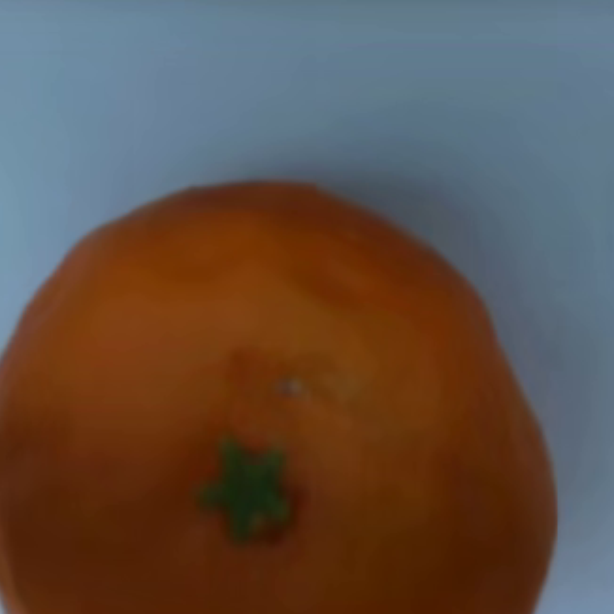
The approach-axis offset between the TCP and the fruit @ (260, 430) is 1.7 cm.
